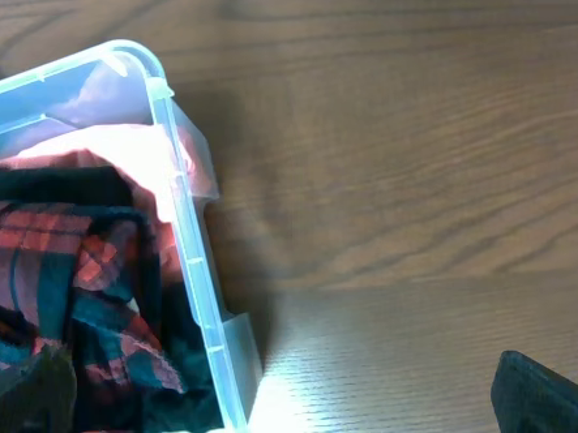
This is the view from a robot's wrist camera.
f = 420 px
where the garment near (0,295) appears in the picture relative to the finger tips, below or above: above
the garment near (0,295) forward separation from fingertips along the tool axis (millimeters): 123
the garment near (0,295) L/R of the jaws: left
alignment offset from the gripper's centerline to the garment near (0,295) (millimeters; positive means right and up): [-158, -60]
